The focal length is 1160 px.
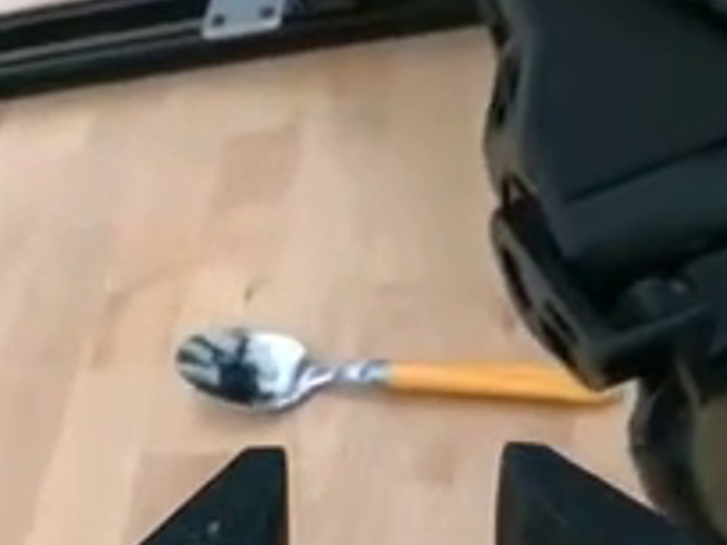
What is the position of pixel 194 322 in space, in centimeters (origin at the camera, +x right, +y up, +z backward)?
(-8.4, -2.4, -56.1)

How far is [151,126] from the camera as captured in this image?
678mm

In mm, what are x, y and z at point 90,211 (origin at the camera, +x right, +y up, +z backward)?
(-154, 34, -640)

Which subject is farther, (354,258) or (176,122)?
(176,122)

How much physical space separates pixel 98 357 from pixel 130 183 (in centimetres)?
12.6

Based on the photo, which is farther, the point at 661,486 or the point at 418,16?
the point at 418,16

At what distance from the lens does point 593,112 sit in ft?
0.85

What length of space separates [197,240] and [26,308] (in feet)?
0.32

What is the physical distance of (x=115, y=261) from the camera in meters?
0.61

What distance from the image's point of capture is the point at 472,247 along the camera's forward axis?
0.55 meters

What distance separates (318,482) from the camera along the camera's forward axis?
47.8cm

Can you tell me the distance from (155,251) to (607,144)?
1.252 ft

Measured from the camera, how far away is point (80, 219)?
2.090 ft

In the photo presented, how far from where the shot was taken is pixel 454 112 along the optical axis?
2.030 ft

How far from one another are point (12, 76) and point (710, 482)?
616mm

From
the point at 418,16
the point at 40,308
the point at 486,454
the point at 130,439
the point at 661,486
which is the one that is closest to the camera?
the point at 661,486

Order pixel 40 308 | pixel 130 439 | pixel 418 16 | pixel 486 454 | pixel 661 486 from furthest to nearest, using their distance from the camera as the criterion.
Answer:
1. pixel 418 16
2. pixel 40 308
3. pixel 130 439
4. pixel 486 454
5. pixel 661 486

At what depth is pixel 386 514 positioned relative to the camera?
0.46 metres

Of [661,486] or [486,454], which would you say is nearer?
[661,486]

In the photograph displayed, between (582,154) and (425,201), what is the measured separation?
31.9cm

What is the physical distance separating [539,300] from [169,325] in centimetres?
32.5

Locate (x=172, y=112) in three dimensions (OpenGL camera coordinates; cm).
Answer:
(-11.5, 9.5, -68.4)

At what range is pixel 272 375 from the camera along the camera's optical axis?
51.1cm
